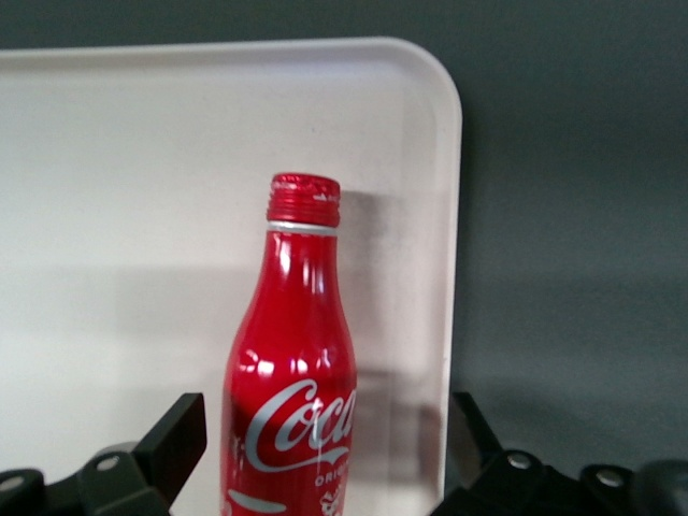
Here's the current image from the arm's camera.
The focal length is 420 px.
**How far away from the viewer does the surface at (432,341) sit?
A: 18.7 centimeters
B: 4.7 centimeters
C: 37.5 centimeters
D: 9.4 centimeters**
A: 18.7 centimeters

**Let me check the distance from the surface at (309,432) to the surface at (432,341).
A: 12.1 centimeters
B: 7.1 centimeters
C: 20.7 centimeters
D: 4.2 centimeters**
B: 7.1 centimeters

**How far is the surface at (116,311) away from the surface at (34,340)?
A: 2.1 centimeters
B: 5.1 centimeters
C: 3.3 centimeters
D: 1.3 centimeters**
B: 5.1 centimeters

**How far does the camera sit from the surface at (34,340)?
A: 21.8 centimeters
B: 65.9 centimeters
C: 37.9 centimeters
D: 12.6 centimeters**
A: 21.8 centimeters

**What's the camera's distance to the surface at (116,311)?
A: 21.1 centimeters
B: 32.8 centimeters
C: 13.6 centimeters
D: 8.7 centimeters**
A: 21.1 centimeters

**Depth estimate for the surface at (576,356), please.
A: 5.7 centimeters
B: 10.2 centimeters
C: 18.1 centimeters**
C: 18.1 centimeters

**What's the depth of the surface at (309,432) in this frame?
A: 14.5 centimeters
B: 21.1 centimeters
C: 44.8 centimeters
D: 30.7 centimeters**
A: 14.5 centimeters

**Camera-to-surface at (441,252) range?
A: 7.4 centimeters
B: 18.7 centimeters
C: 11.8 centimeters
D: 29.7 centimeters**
B: 18.7 centimeters

